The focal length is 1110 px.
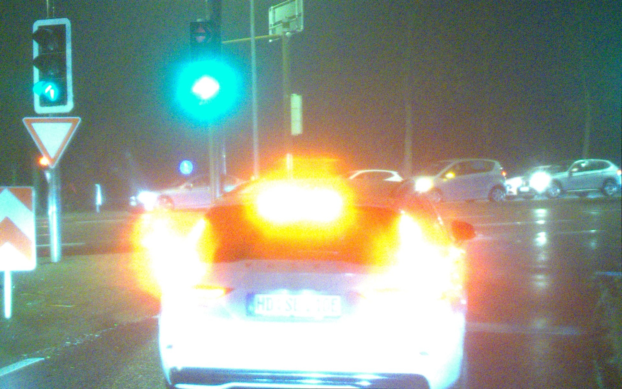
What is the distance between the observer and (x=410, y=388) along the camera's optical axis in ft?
19.2

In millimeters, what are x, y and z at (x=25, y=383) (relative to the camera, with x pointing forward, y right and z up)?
(8019, -2049, -1387)

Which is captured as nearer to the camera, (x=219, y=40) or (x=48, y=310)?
(x=48, y=310)

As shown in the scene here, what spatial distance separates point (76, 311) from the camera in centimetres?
1094

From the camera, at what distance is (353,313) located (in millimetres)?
5940

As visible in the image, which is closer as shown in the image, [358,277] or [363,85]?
[358,277]

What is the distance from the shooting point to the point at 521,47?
2652 inches

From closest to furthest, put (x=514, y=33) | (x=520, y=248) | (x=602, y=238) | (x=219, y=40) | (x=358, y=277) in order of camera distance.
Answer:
1. (x=358, y=277)
2. (x=520, y=248)
3. (x=602, y=238)
4. (x=219, y=40)
5. (x=514, y=33)

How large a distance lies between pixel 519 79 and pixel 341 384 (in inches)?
2412

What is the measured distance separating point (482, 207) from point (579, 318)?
893 inches

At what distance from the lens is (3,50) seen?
180ft

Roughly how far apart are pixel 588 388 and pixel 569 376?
460mm

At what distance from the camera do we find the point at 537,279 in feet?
48.4

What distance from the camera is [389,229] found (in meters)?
6.04

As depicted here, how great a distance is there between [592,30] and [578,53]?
1533mm

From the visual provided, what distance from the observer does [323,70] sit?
63.2m

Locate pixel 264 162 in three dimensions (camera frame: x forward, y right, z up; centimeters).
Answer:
(3156, -126, 79)

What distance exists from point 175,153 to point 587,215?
25964 millimetres

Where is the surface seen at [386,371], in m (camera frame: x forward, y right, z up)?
(5.90, 0.41, -0.95)

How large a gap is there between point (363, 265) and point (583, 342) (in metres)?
4.36

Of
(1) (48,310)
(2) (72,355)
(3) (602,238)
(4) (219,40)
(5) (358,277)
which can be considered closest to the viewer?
(5) (358,277)

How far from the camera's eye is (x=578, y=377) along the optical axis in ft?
27.1

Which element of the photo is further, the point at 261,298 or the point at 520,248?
the point at 520,248
